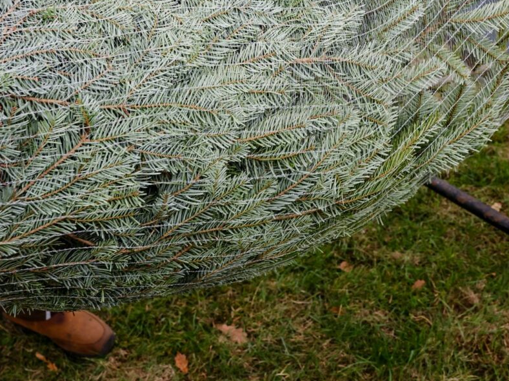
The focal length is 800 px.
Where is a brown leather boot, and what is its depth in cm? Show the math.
Location: (69, 331)
Opposite edges: (2, 312), (115, 342)
Apparent size = √((115 - 2)² + (342 - 312)²) = 117 px
Actual size ≈ 26.0 cm
Distance = focal length · actual size / apparent size = 800 · 26.0 / 117 = 177.8 cm
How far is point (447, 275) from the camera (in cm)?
189.5
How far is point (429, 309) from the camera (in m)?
1.819
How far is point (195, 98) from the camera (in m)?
1.004
